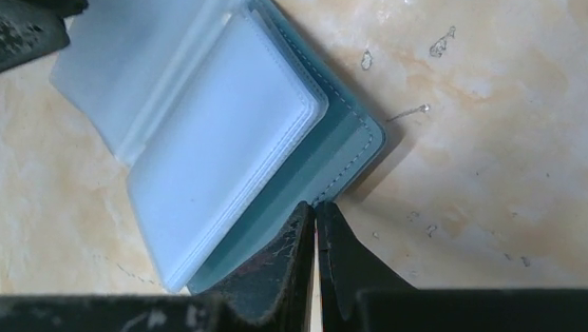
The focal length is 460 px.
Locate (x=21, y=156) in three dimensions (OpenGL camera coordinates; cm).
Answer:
(-15.7, 0.6, -27.6)

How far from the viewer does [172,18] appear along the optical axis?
0.592ft

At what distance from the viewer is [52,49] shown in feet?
0.533

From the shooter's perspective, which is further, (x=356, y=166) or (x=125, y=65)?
(x=125, y=65)

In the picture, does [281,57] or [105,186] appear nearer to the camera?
[281,57]

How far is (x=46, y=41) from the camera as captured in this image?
16.0cm

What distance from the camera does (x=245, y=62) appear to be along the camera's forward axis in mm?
158

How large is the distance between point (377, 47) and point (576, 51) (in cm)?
5.8

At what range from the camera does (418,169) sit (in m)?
0.142

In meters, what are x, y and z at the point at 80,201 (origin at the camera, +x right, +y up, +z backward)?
(-0.110, -0.018, -0.246)

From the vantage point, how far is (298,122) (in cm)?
14.2

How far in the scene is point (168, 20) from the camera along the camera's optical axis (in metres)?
0.182

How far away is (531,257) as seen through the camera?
12.5 centimetres

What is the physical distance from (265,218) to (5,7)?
11.0 cm

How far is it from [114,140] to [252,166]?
87 millimetres

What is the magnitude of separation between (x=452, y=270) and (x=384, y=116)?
0.173 feet

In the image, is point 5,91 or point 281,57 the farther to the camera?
point 5,91

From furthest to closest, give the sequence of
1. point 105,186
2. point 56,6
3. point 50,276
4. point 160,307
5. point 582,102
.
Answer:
point 50,276, point 105,186, point 56,6, point 582,102, point 160,307

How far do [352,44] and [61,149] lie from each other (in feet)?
0.582

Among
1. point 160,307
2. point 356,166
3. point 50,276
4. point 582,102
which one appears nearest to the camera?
point 160,307

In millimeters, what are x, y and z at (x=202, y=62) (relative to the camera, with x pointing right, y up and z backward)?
(-34, 39, -175)

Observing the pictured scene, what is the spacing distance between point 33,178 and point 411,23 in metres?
0.233

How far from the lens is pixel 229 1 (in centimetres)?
16.7
